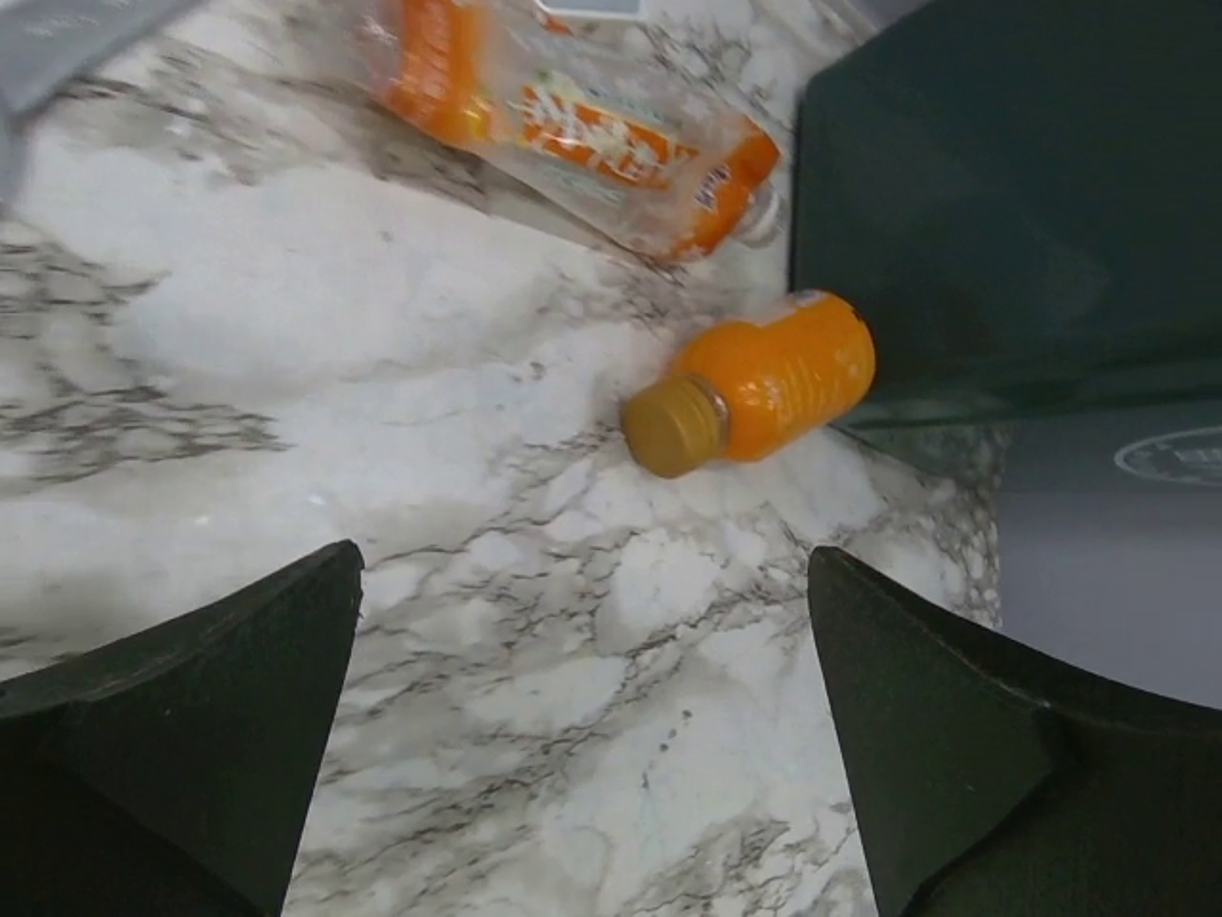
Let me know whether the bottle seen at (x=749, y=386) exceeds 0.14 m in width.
no
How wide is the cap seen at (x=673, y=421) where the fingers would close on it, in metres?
about 0.041 m
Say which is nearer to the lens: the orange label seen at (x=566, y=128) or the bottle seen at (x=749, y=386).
the orange label
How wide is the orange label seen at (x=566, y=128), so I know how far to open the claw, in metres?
about 0.021 m
